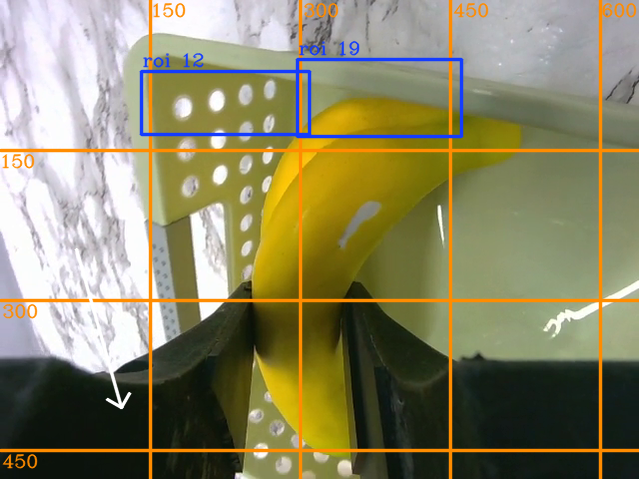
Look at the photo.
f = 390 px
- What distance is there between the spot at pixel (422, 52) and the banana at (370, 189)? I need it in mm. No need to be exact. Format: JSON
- {"value_mm": 79}
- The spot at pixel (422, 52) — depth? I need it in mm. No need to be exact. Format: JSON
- {"value_mm": 151}
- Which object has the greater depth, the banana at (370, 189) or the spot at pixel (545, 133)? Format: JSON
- {"value": "spot at pixel (545, 133)"}
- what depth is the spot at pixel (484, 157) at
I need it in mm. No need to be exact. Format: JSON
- {"value_mm": 130}
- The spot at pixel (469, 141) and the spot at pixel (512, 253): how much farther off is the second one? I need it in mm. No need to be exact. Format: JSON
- {"value_mm": 46}
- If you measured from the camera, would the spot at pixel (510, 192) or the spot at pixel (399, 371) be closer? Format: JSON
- {"value": "spot at pixel (399, 371)"}
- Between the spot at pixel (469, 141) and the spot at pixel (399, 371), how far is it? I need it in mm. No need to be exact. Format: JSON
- {"value_mm": 83}
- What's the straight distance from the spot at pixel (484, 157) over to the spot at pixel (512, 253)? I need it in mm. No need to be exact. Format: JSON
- {"value_mm": 58}
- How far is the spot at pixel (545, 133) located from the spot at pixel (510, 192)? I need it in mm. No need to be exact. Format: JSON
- {"value_mm": 25}
